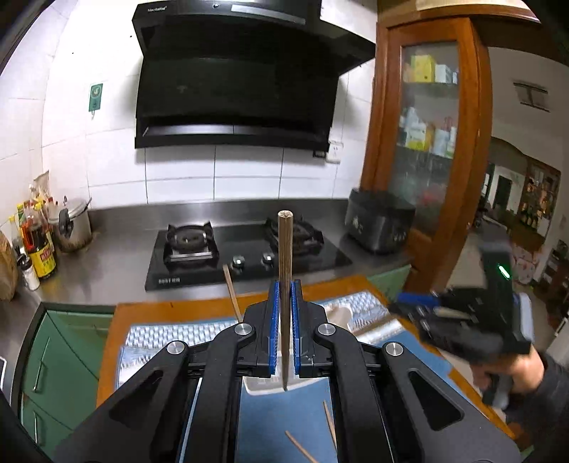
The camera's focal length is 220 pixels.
point 447,237 range from camera = 783 millimetres
point 379,81 range from camera = 973 millimetres
point 321,48 range from camera = 615 millimetres
point 430,268 range from camera = 876 millimetres
point 267,63 range from camera = 723 millimetres
point 309,151 range from camera = 1071 millimetres
depth to point 304,41 = 573 millimetres
Euclidean point 447,237–point 379,81 = 928 millimetres
